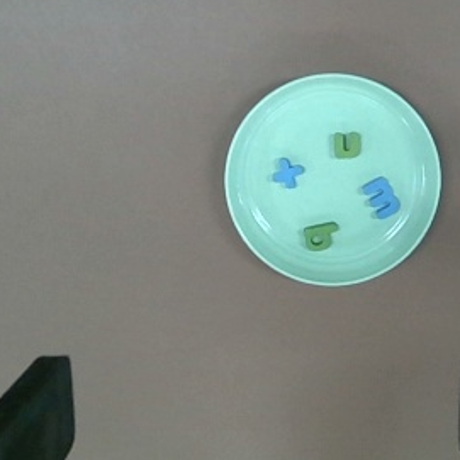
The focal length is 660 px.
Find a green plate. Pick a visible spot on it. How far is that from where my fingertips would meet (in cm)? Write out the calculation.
Where the fingertips would meet: pixel (266, 396), depth ≈ 16.4 cm
Green plate: pixel (333, 173), depth ≈ 63.0 cm
Ahead = object depth - fingertip depth = 63.0 - 16.4 = 46.6 cm
Right of the fingertips ≈ 3.5 cm
Down from the fingertips ≈ -3.8 cm
Total distance = sqrt(ahead^2 + right^2 + down^2) = sqrt(46.6^2 + 3.5^2 + (-3.8)^2) = 46.9 cm
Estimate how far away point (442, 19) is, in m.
0.62
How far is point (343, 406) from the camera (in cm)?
66.3
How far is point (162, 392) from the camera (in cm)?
66.2
